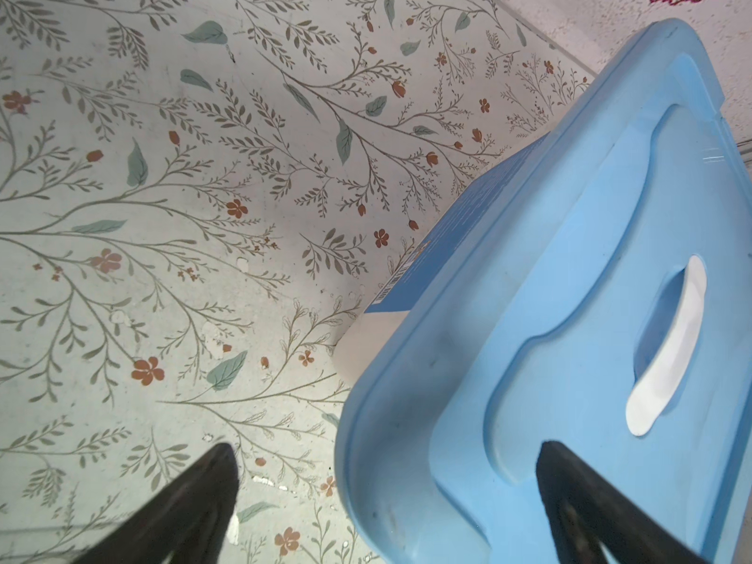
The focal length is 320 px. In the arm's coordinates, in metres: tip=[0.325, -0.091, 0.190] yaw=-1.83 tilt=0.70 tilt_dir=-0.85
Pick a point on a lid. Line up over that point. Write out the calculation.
Lid: pixel (598, 325)
Going straight down, the gripper lands at: (375, 449)
Offset right in the image ~ 0.108 m
Offset up in the image ~ 0.035 m
Image right, in the arm's axes = (cos(yaw), sin(yaw)) = (cos(-1.83), sin(-1.83)) = (-0.256, -0.967)
Image up, in the arm's axes = (-sin(yaw), cos(yaw)) = (0.967, -0.256)
Move = offset right * image right + offset up * image up = 0.108 * (-0.256, -0.967) + 0.035 * (0.967, -0.256) = (0.006, -0.113) m
Target = tip + move = (0.325, -0.091) + (0.006, -0.113) = (0.331, -0.204) m
Length of the move = sqrt(0.006**2 + (-0.113)**2) = 0.113 m
Lined up before the move (within 0.02 m)? 0.113 >= 0.02, so no
